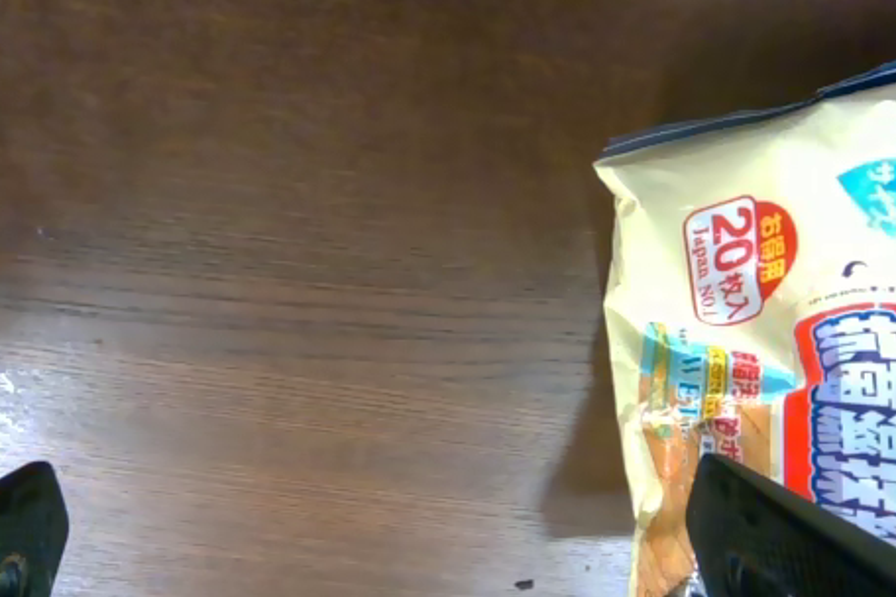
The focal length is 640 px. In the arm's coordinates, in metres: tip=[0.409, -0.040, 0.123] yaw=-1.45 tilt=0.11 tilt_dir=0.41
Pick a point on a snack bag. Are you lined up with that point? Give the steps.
Snack bag: pixel (804, 307)
Spot straight below the gripper: (391, 234)
Error right in the image ≈ 0.126 m
Error up in the image ≈ -0.011 m
Image right, in the arm's axes = (cos(yaw), sin(yaw)) = (cos(-1.45), sin(-1.45)) = (0.121, -0.993)
Image up, in the arm's axes = (-sin(yaw), cos(yaw)) = (0.993, 0.121)
Move = error right × image right + error up × image up = 0.126 × (0.121, -0.993) + (-0.011) × (0.993, 0.121) = (0.004, -0.126) m
Goal = tip + move = (0.409, -0.040) + (0.004, -0.126) = (0.413, -0.166) m
Length of the move = √(0.004² + (-0.126)²) = 0.126 m
Lined up (within 0.02 m)? 0.126 ≥ 0.02, so no
